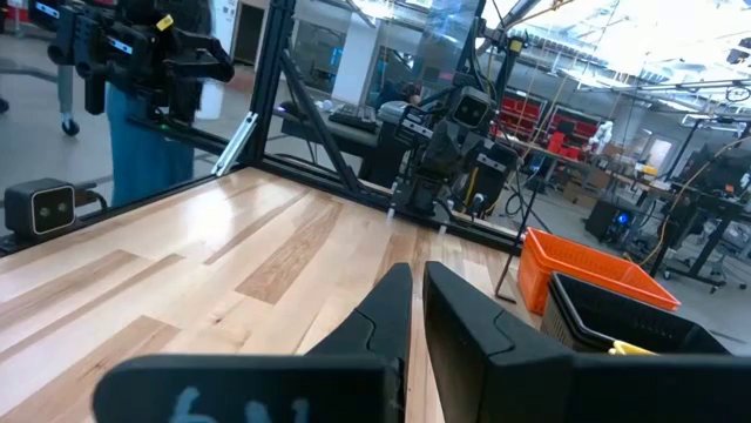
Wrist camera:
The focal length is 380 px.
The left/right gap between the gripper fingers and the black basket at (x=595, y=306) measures 21.6 centimeters to the right.
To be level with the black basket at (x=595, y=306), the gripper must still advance 24.2 centimeters.
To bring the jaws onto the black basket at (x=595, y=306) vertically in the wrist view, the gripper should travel 17.5 centimeters down.
